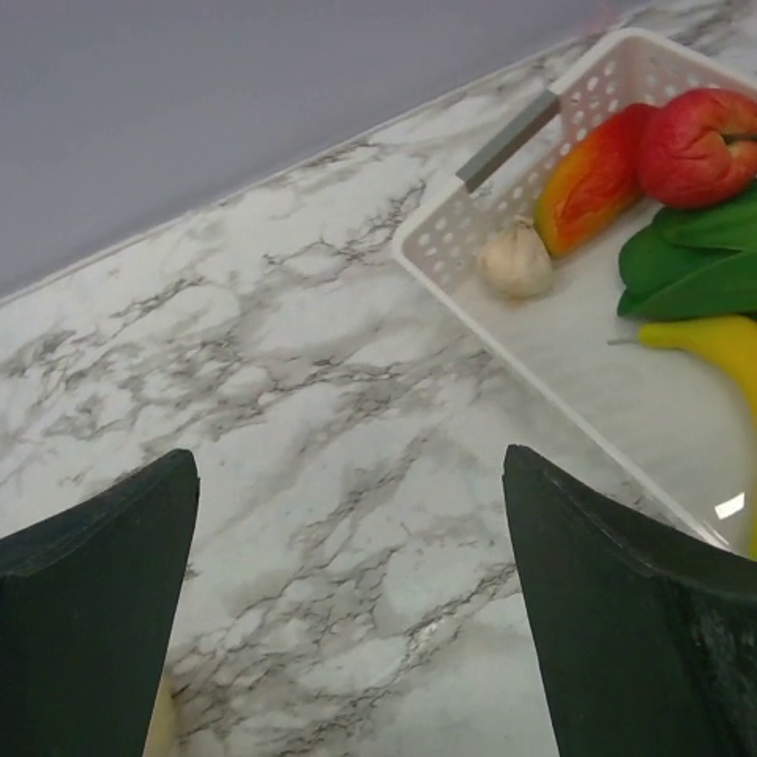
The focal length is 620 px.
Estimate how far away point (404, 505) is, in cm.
41.2
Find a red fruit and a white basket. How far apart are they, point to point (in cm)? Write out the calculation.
Red fruit: pixel (707, 142), depth ≈ 32.9 cm
White basket: pixel (664, 417), depth ≈ 37.1 cm
Gap in the image plane ≈ 15.0 cm
Depth gap = 37.1 - 32.9 = 4.2 cm
Distance = √(gap in the image plane² + depth gap²) = √(15.0² + 4.2²) = 15.6 cm
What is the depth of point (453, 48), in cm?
50.3
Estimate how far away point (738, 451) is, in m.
0.350
